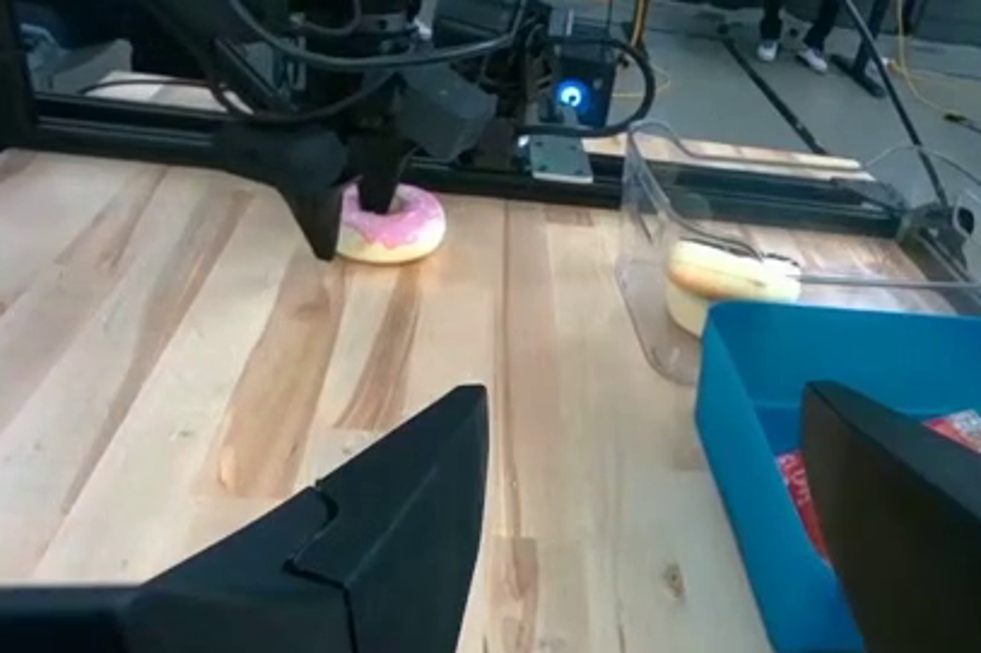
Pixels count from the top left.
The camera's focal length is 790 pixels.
L/R of the pink doughnut w.r.t. gripper ... Left.
the pink doughnut forward offset from the fingertips along the tool axis ... 40.4 centimeters.
